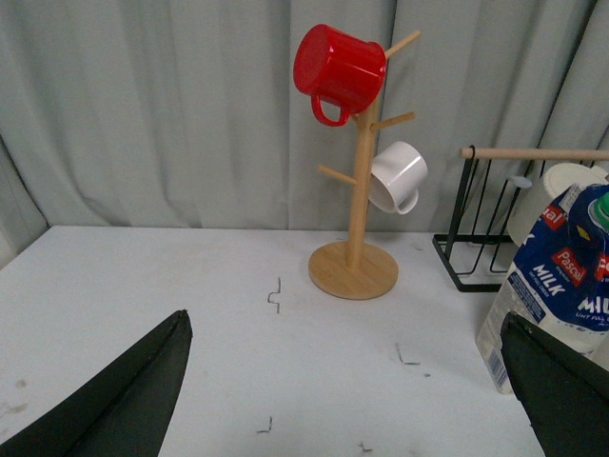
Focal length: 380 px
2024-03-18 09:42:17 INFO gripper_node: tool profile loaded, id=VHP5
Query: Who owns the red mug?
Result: Can't tell from the photo
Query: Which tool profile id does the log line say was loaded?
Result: The log line says the loaded tool profile id is VHP5.
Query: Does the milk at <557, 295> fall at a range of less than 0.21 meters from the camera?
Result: no
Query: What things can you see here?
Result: Mug stand, two mugs, milk carton, black rack, table, curtain, gripper fingers
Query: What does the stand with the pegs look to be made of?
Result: Wood
